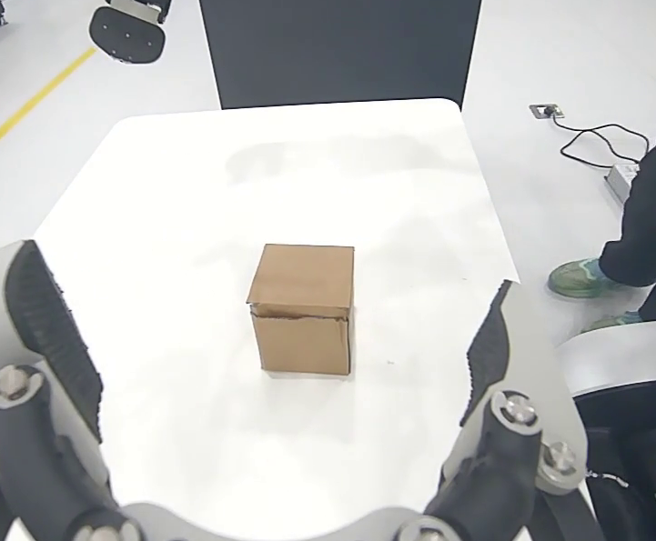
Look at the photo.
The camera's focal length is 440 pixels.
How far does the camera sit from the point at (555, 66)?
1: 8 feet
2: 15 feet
1: 8 feet
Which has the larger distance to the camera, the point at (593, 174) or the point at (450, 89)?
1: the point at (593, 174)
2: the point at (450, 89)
1: the point at (593, 174)
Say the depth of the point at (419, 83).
4 feet.
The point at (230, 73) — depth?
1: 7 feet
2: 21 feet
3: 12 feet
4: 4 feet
4: 4 feet
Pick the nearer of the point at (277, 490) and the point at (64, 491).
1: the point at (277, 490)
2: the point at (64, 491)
2: the point at (64, 491)
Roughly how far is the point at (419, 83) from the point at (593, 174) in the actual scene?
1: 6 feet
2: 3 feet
2: 3 feet
